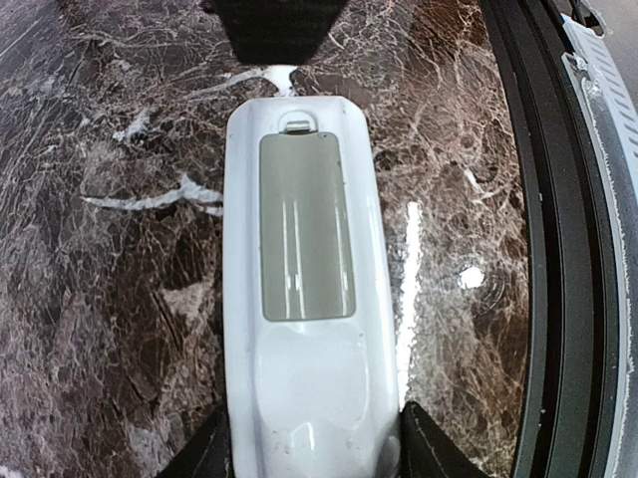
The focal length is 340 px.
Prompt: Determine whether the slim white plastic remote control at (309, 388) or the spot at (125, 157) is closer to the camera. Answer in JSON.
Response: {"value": "slim white plastic remote control at (309, 388)"}

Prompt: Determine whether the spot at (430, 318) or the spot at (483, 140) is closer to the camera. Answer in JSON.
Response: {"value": "spot at (430, 318)"}

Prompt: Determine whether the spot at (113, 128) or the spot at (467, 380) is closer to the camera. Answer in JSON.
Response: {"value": "spot at (467, 380)"}

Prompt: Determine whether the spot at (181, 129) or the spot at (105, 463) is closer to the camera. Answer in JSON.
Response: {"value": "spot at (105, 463)"}

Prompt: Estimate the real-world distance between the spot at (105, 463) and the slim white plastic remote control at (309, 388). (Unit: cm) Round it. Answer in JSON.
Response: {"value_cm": 8}

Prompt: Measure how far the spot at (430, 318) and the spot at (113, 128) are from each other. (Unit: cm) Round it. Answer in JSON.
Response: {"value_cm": 15}

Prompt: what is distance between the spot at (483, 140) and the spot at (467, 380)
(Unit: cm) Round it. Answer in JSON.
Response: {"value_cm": 10}

